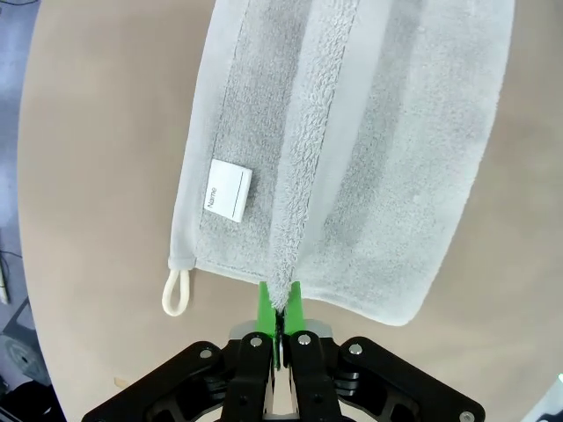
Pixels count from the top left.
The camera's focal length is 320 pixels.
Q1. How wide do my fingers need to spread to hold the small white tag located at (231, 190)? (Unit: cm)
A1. About 2.4cm, judging by the image.

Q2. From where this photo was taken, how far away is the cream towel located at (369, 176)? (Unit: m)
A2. The cream towel located at (369, 176) sits about 0.177m away.

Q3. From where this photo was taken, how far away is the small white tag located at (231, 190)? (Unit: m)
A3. About 0.182m from the camera.

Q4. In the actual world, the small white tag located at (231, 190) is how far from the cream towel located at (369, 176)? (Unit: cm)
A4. Somewhere around 8.0cm.

